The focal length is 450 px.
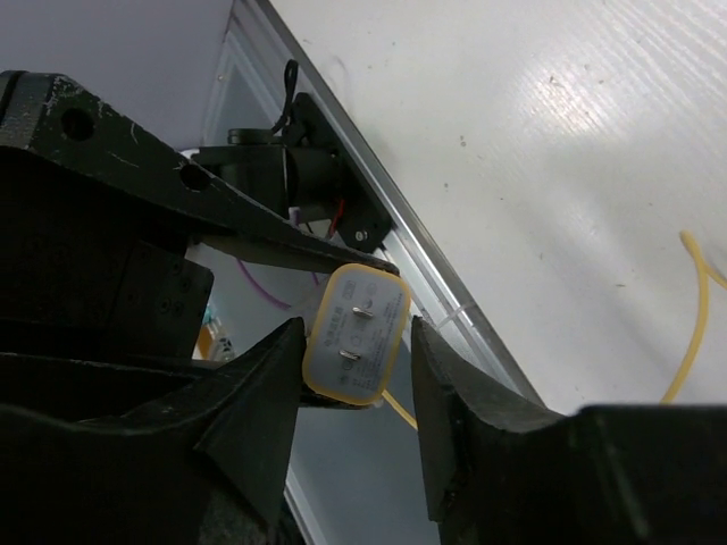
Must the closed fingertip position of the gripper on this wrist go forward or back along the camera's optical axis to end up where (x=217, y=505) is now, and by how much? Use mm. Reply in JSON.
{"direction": "back", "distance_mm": 79}

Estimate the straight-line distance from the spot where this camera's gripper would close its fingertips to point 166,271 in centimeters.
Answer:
7.3

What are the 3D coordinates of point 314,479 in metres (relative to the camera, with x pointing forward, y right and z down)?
(0.683, -0.090, 0.323)

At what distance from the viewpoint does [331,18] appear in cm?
45.6

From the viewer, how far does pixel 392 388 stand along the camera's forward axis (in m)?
0.498

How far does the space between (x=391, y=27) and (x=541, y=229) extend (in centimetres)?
22.7

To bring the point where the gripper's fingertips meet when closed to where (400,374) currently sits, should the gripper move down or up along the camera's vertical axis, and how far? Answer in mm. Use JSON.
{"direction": "down", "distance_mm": 94}

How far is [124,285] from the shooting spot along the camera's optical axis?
14.6 cm

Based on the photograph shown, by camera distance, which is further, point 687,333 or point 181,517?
point 687,333

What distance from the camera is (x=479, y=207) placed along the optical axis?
369 mm

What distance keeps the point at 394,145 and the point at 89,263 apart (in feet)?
1.091

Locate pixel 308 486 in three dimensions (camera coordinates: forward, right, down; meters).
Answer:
(0.706, -0.102, 0.345)

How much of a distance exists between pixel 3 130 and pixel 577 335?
0.336m

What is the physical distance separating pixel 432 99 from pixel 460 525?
0.364 metres

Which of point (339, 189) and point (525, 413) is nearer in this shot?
point (525, 413)

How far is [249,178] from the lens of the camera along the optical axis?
0.389 m

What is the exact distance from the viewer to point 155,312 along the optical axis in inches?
6.35

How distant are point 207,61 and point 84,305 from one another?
61.1 cm

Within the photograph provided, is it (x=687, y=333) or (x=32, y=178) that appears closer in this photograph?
(x=32, y=178)

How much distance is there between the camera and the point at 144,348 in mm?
159

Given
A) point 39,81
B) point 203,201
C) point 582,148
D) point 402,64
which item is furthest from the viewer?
point 402,64

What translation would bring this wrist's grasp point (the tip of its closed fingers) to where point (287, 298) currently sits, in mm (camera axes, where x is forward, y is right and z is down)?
(483, -114, 21)

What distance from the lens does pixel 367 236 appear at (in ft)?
1.525

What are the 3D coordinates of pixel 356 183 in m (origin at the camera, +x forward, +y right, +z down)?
(0.461, -0.017, -0.089)

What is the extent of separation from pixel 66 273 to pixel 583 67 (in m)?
0.306

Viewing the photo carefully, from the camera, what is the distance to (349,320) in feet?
0.459

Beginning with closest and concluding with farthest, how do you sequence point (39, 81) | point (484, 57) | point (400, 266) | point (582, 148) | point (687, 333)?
point (39, 81) < point (687, 333) < point (582, 148) < point (484, 57) < point (400, 266)
